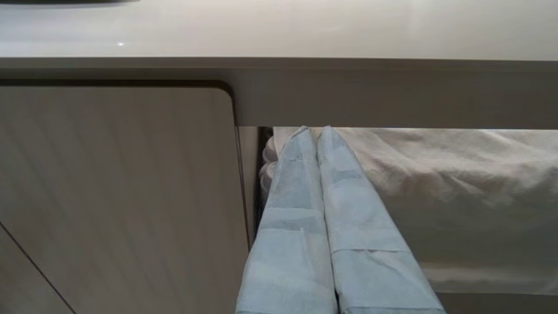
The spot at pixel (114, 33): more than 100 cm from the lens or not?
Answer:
No
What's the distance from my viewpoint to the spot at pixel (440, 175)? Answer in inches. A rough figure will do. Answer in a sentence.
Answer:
The spot at pixel (440, 175) appears at a camera distance of 30 in.
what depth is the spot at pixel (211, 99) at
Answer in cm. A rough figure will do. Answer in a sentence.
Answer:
The z-distance from the camera to the spot at pixel (211, 99) is 48 cm.
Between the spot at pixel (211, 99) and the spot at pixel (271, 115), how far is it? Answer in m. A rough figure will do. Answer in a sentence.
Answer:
The actual distance between the spot at pixel (271, 115) and the spot at pixel (211, 99) is close to 0.08 m.
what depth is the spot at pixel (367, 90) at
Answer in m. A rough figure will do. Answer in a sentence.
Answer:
From the lens, the spot at pixel (367, 90) is about 0.48 m away.
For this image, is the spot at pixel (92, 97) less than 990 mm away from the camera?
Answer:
Yes
